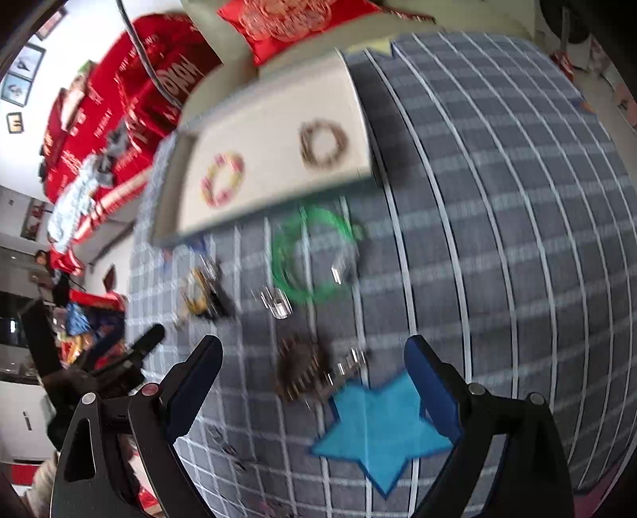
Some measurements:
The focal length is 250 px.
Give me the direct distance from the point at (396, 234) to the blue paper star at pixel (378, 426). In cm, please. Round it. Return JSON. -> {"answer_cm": 15}
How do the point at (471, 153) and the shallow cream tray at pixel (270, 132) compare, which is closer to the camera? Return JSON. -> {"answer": "point at (471, 153)"}
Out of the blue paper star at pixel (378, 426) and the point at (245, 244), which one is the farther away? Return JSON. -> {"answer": "point at (245, 244)"}
